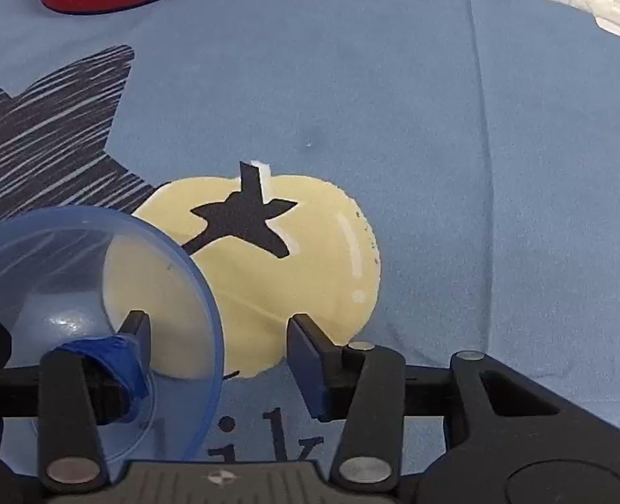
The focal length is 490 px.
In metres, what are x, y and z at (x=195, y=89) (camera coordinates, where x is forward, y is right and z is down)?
(0.241, -0.057, -0.083)

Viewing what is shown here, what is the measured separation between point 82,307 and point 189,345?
48 millimetres

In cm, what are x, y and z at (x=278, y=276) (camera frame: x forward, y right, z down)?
(18.6, -1.2, 0.9)

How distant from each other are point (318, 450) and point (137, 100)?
0.612 feet

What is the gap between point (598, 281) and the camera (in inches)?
7.59

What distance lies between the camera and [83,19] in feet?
0.91

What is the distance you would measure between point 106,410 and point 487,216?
17.1 centimetres

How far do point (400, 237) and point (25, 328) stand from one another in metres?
0.15

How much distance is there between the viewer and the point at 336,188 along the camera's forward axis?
0.691 ft

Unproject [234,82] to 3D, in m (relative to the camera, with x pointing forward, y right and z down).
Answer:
(0.244, -0.037, -0.087)

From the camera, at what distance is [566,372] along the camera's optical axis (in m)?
0.17

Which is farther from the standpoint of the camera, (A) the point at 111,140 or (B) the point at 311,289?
(A) the point at 111,140

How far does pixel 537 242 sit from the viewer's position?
0.661 feet

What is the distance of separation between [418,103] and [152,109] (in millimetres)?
135

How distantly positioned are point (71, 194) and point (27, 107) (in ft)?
0.25

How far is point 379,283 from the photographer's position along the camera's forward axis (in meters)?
0.19

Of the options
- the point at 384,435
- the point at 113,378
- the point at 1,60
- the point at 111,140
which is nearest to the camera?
the point at 384,435

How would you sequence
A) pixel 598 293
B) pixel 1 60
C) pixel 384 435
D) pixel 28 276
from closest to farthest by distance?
1. pixel 384 435
2. pixel 28 276
3. pixel 598 293
4. pixel 1 60

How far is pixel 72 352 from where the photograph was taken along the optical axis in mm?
90

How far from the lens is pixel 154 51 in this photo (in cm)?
25.7

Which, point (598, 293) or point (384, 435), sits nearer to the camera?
point (384, 435)

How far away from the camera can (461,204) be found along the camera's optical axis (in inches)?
8.26

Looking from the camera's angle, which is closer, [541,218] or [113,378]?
[113,378]
